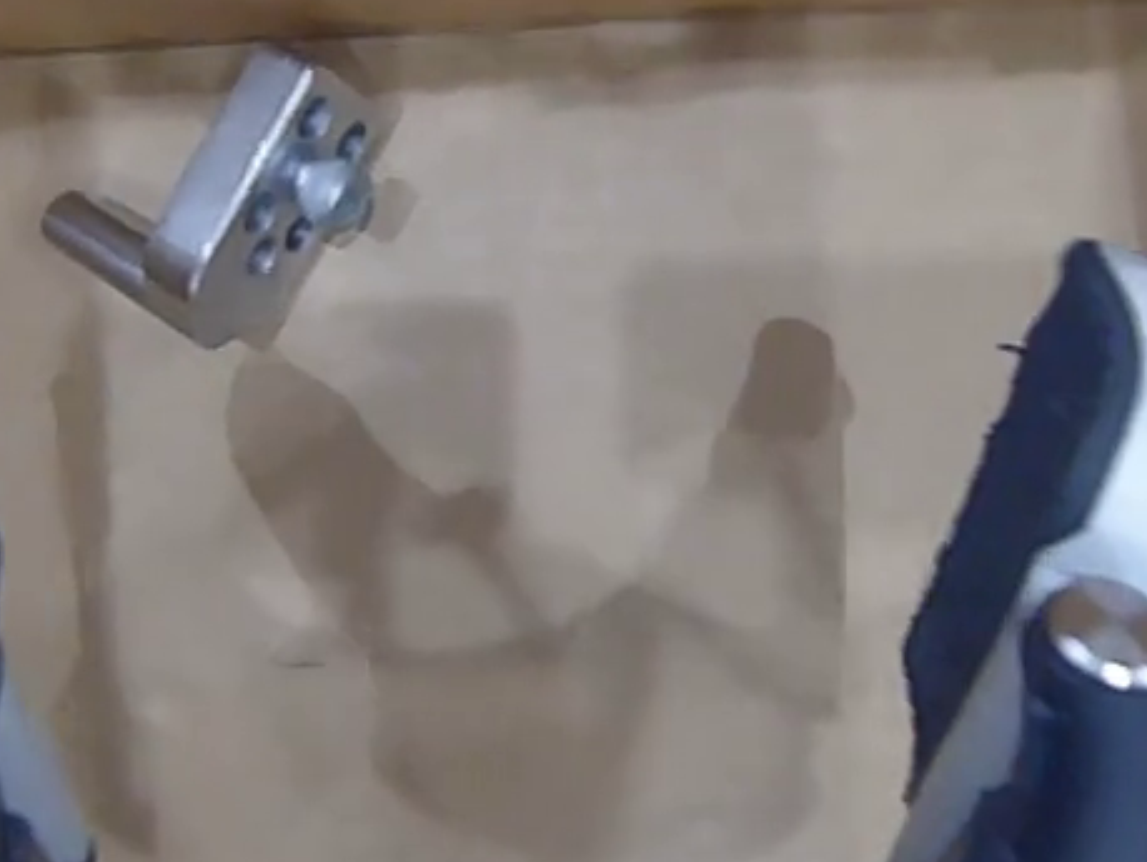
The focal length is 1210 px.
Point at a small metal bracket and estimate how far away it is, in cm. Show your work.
Pixel: (281, 181)
Edge pixels: (134, 299), (334, 71)
Size in pixels = sqrt((334 - 134)^2 + (299 - 71)^2) = 303 px
Real size ≈ 4.2 cm
Depth = focal length * real size / size in pixels = 1210 * 4.2 / 303 = 16.8 cm
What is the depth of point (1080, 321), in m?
0.097
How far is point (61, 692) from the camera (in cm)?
18.2
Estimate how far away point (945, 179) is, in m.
0.175
